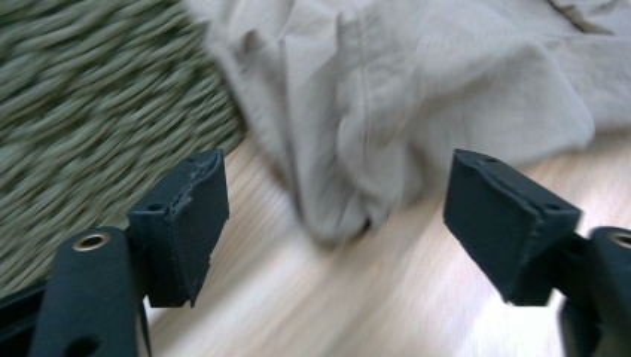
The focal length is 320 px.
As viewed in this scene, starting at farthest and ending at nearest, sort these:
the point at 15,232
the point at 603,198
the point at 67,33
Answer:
the point at 603,198 → the point at 15,232 → the point at 67,33

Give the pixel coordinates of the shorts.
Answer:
[350,185]

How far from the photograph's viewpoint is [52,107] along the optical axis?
4.08 inches

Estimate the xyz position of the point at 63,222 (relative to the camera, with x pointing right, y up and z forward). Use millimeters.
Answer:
(-101, -18, 128)

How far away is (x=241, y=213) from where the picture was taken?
0.522 ft

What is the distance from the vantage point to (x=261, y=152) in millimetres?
176

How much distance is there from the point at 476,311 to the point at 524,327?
1.8cm

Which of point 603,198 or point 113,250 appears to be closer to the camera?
point 113,250

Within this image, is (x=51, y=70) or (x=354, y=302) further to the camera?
(x=354, y=302)

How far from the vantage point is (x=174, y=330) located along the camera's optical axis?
13.4 cm

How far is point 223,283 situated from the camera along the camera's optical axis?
0.469 ft

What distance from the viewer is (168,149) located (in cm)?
14.5

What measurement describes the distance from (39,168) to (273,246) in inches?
3.64

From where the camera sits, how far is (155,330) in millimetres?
135

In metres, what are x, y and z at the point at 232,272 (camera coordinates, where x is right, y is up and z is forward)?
(-0.037, -0.043, 0.145)

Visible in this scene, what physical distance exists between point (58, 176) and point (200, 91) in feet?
0.202

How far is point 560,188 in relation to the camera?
15.6 centimetres

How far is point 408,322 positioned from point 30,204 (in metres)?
0.150
